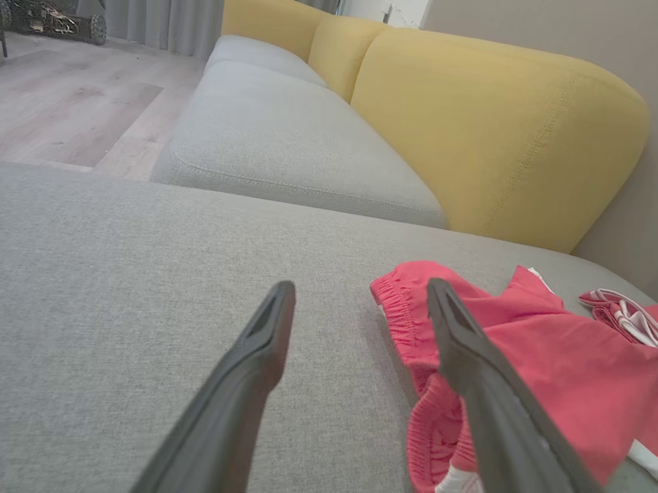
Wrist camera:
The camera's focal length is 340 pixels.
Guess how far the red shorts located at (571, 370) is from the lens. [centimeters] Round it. 23
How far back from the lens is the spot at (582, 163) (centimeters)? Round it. 60
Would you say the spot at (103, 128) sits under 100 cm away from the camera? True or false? False
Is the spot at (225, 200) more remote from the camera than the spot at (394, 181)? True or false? False
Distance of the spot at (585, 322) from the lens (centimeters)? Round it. 25
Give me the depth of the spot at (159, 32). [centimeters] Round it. 307
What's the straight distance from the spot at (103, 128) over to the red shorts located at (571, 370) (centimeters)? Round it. 165
